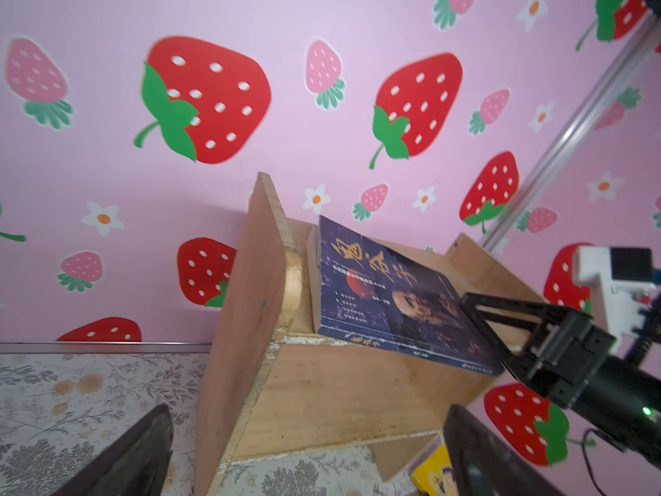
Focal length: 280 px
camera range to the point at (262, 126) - 47.4 cm.
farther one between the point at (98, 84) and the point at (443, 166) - The point at (443, 166).
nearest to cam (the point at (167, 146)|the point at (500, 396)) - The point at (167, 146).
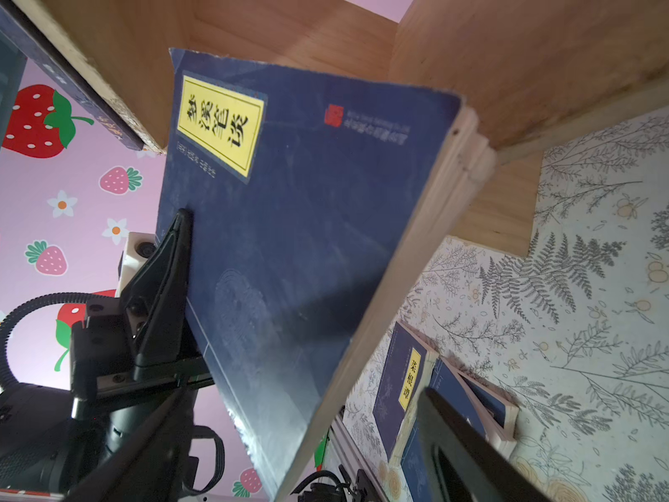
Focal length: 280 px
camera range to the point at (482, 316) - 40.7 cm.
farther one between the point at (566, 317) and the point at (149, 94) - The point at (566, 317).
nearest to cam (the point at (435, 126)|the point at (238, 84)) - The point at (435, 126).
